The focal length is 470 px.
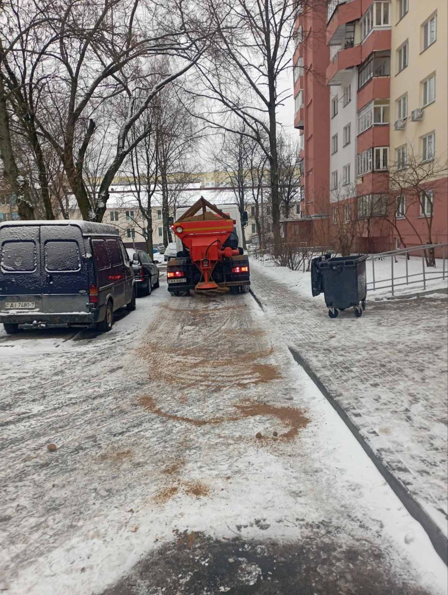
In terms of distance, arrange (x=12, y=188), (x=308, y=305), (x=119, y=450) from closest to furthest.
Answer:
(x=119, y=450)
(x=308, y=305)
(x=12, y=188)

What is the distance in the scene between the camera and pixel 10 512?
3.24 metres

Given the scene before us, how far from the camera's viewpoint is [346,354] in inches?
253

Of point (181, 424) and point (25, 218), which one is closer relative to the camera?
point (181, 424)

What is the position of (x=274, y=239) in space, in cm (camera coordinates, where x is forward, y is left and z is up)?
(2367, -256, 293)

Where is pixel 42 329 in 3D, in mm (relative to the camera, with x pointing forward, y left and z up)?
(9898, 3828, -670)

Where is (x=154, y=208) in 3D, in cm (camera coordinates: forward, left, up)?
(7600, 1130, 1430)

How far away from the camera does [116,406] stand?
17.1ft

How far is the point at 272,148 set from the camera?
82.7ft

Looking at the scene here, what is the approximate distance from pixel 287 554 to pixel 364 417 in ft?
5.86

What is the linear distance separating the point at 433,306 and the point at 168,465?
6.31 metres

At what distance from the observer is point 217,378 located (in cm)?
614

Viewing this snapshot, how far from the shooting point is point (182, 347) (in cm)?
802

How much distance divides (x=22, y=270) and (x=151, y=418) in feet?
16.9

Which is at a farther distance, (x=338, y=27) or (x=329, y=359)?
(x=338, y=27)

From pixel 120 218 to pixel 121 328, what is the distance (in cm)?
5990

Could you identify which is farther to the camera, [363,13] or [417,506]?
[363,13]

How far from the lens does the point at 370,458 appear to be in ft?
11.9

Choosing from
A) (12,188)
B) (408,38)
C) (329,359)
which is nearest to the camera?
(329,359)

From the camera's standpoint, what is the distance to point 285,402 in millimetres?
5066

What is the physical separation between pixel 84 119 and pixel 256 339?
44.6 feet

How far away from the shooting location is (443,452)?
341cm

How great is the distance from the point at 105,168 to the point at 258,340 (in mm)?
27363
